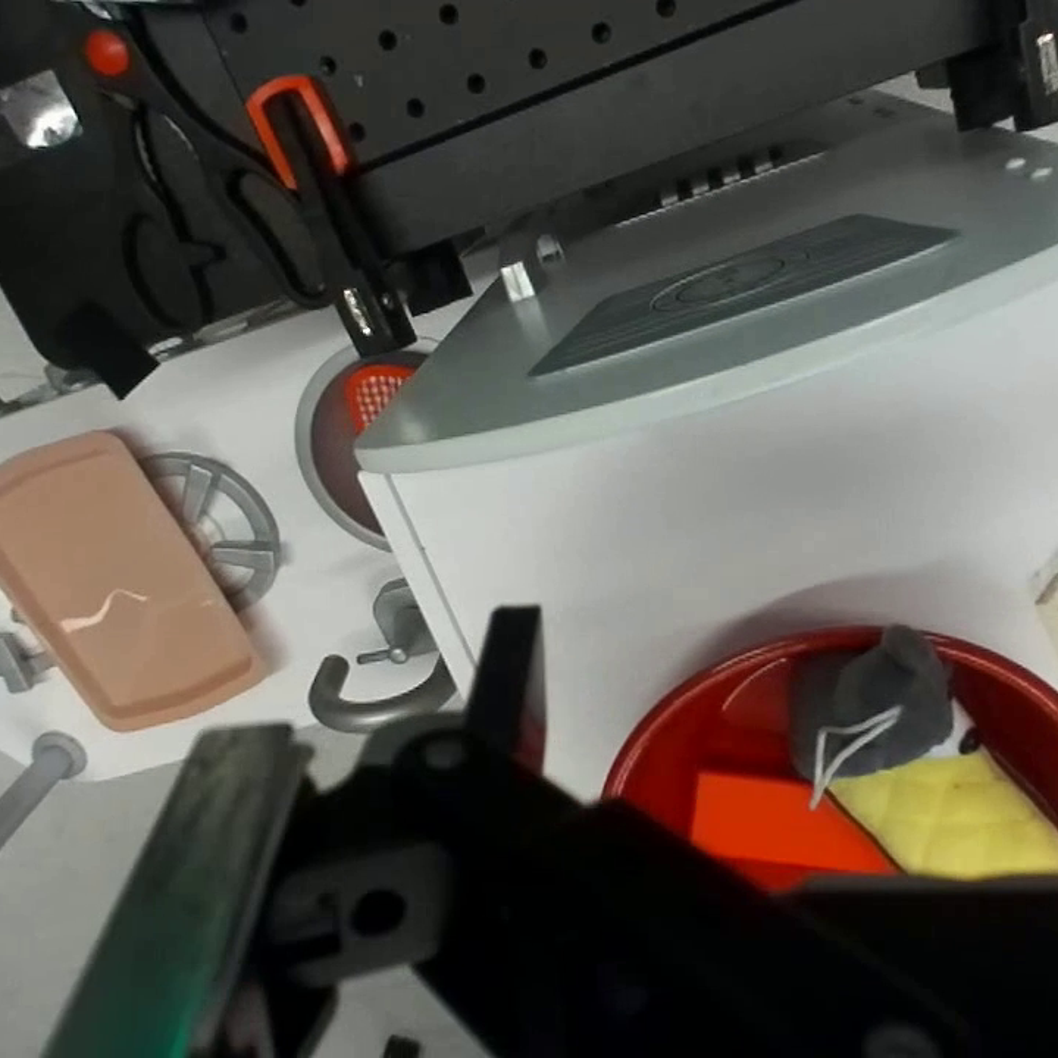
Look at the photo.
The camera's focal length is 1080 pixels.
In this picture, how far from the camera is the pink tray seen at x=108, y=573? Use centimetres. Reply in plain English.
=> The distance between the lens and the pink tray seen at x=108, y=573 is 79 cm.
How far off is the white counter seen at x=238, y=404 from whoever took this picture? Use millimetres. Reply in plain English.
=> The white counter seen at x=238, y=404 has a depth from the camera of 758 mm.
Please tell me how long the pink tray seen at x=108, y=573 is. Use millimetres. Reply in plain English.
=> Lengthwise, the pink tray seen at x=108, y=573 comes in at around 226 mm.
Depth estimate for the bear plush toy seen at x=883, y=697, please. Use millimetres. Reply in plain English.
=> In this image, the depth of the bear plush toy seen at x=883, y=697 is roughly 286 mm.
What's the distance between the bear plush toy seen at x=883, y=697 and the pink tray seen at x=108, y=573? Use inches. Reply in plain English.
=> A string stretched from the bear plush toy seen at x=883, y=697 to the pink tray seen at x=108, y=573 would measure 27 in.
